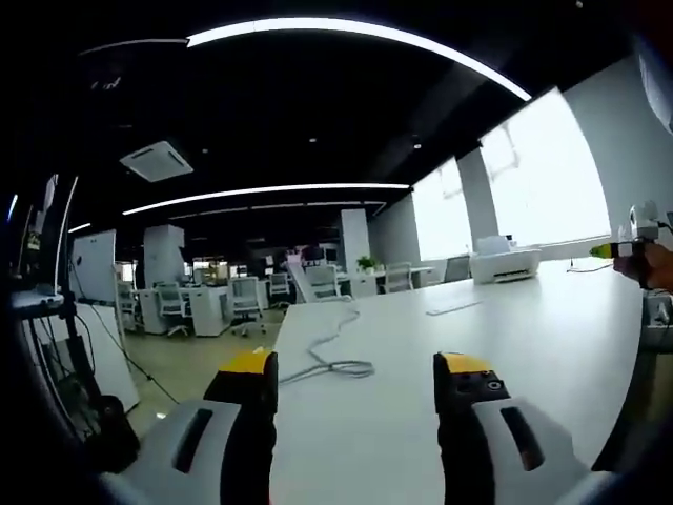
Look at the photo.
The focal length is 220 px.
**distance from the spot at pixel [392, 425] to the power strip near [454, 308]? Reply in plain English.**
Going straight from the spot at pixel [392, 425] to the power strip near [454, 308] covers 1.8 ft.

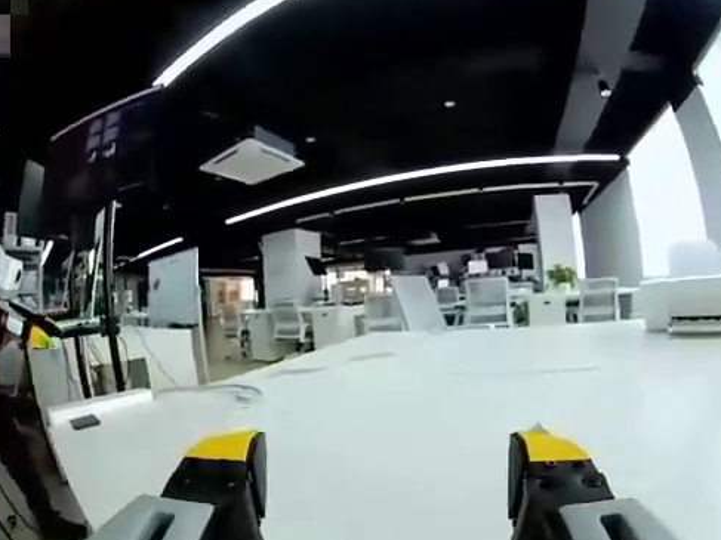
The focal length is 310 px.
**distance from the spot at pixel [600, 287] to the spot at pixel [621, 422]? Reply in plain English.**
Going straight from the spot at pixel [600, 287] to the spot at pixel [621, 422] covers 10.0 ft.

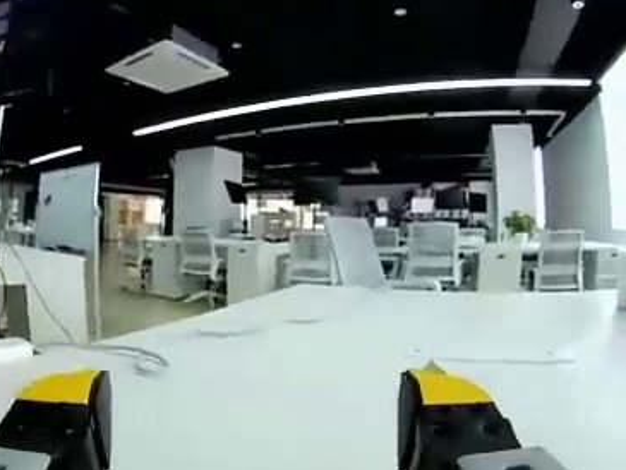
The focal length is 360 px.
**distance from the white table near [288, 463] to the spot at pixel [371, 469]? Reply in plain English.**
Going straight from the white table near [288, 463] to the spot at pixel [371, 469] covers 0.2 ft.

